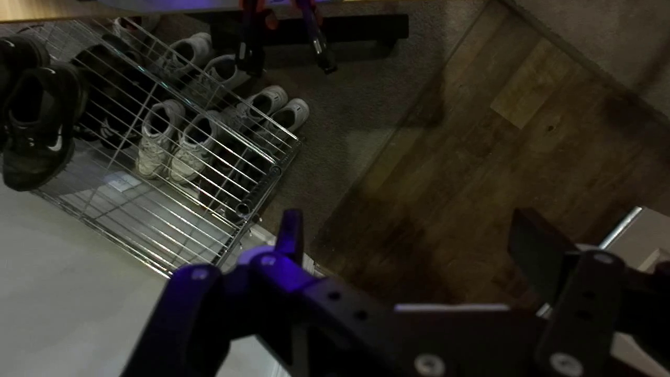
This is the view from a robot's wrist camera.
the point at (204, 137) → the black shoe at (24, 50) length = 0.471 m
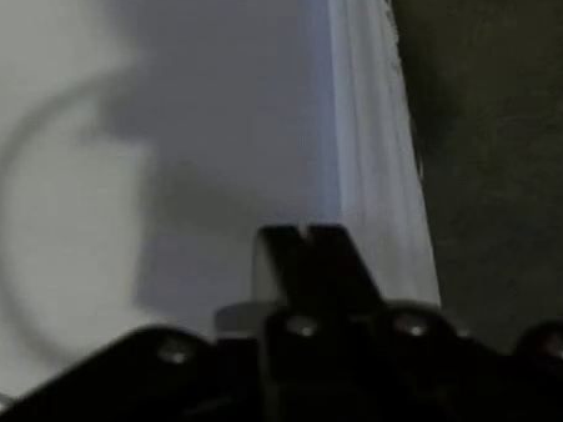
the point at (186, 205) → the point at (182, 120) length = 0.056 m
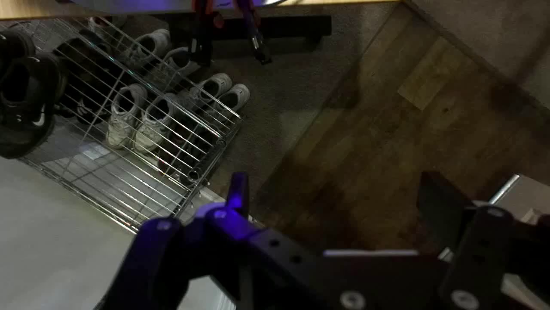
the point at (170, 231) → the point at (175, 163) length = 1.243 m
